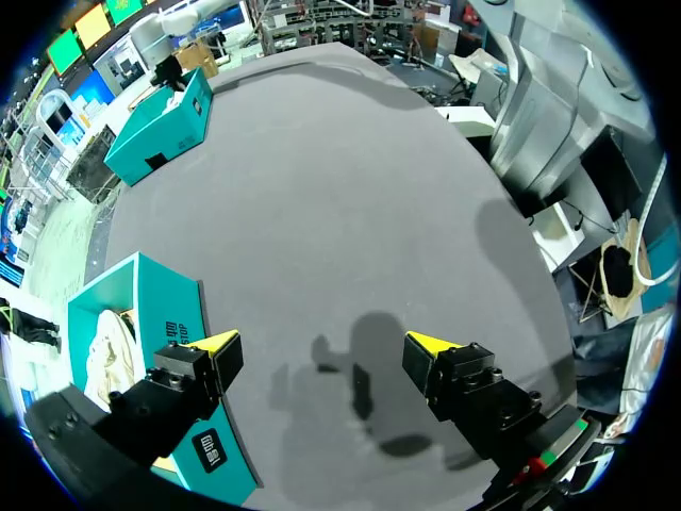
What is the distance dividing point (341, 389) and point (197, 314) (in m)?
0.241

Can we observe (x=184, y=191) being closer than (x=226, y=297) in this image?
No

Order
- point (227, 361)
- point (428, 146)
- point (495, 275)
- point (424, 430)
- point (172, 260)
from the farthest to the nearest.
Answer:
point (428, 146) > point (172, 260) > point (495, 275) > point (424, 430) > point (227, 361)

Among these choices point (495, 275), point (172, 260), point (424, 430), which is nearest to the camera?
point (424, 430)

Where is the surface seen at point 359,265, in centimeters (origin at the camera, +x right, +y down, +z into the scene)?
(3.7, 1.6, 32.3)

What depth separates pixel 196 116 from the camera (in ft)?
1.444

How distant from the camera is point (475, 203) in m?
0.346

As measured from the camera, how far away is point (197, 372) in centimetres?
6.3

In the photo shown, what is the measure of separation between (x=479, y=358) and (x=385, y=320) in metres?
0.233

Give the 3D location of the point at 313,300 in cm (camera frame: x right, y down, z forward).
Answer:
(-2.8, 6.4, 31.0)

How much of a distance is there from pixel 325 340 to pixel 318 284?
0.079 metres

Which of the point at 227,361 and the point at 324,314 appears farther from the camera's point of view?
the point at 324,314

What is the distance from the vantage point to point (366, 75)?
544 mm

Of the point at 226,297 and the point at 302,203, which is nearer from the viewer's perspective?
the point at 226,297

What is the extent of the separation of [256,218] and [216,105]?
1.769 feet

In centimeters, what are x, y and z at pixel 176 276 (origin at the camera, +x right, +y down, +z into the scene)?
(-23.2, 3.2, 27.4)

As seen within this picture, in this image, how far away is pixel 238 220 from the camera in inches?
14.53

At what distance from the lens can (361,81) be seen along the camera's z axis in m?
0.526

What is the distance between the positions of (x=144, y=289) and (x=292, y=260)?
8.55 inches

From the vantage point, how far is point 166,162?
0.466 m

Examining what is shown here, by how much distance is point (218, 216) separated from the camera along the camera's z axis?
1.239 ft

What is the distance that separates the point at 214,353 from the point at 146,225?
516 mm

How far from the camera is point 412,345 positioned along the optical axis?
0.330 ft
